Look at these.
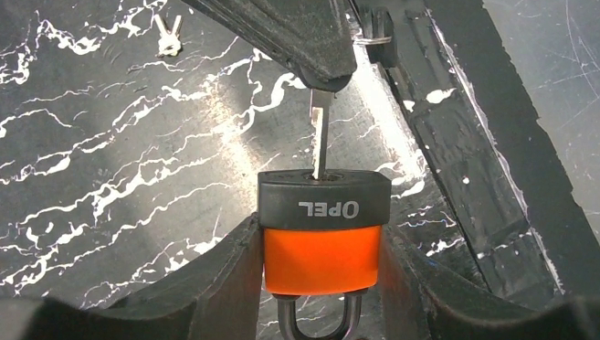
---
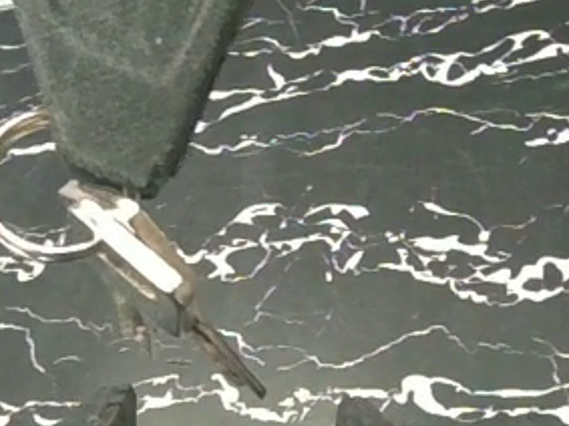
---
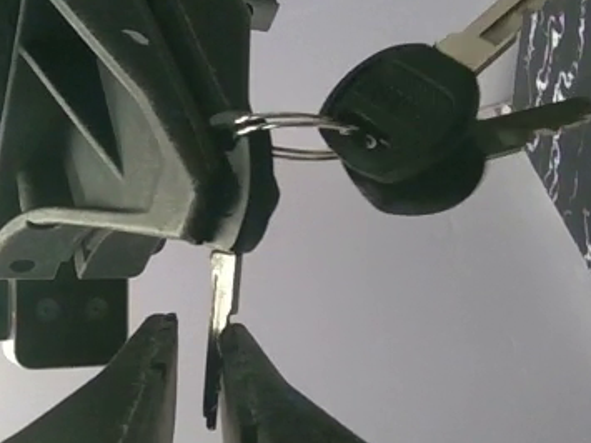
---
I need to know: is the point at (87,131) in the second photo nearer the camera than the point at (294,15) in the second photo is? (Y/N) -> Y
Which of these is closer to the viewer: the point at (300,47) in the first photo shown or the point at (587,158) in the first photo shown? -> the point at (300,47) in the first photo shown
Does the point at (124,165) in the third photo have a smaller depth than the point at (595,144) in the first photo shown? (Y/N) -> Y
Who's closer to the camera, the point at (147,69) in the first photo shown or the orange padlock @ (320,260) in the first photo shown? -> the orange padlock @ (320,260) in the first photo shown
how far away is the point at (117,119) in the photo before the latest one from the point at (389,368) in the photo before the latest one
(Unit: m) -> 0.36 metres
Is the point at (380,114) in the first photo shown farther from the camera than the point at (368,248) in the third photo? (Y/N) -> N
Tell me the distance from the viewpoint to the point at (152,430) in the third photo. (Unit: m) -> 0.09 metres
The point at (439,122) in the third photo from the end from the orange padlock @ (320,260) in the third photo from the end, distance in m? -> 0.31 metres
